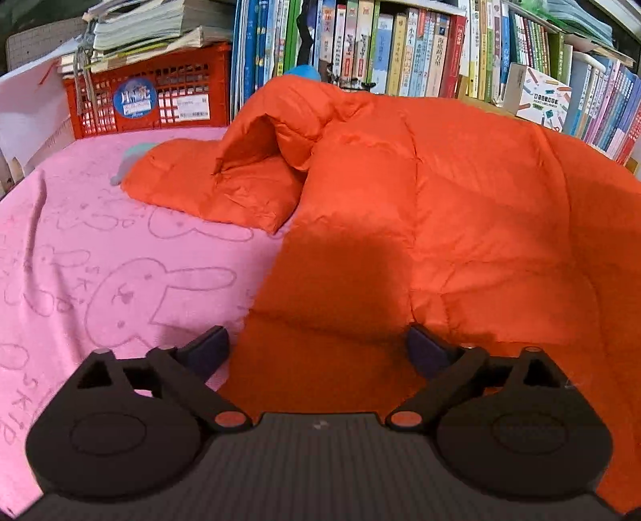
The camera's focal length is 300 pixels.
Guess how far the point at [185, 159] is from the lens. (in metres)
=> around 0.259 metres
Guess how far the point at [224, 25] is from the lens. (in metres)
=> around 0.350 metres
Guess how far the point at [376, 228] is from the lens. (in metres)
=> around 0.155 metres
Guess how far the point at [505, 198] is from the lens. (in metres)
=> around 0.177 metres
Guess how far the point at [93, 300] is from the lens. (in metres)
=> around 0.161 metres
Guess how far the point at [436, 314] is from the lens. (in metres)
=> around 0.144 metres
